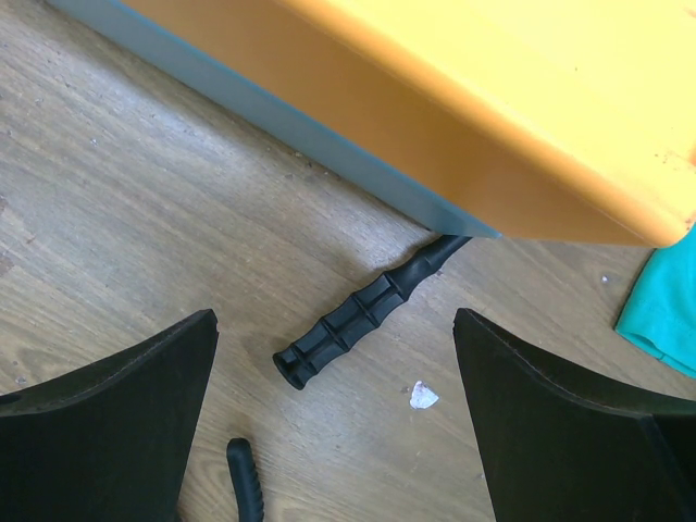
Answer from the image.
> Along the viewing direction, how far away is point (570, 284)? Roughly is fine.
244 mm
> Along the viewing direction, how far away is point (171, 491)? Roughly is fine.
112 mm
> Along the viewing direction, how far away is point (405, 388)? Roughly is fine.
237 mm
> Along the viewing direction, how far away is point (562, 492)? Roughly is fine.
73 mm
> Along the viewing direction, how far away is point (50, 110)? Roughly is fine.
201 mm
> Along the viewing direction, how far away is point (109, 299)? Roughly is fine.
212 mm
> what's the real distance point (405, 388) to point (50, 110)
Roughly is fine.
227 mm
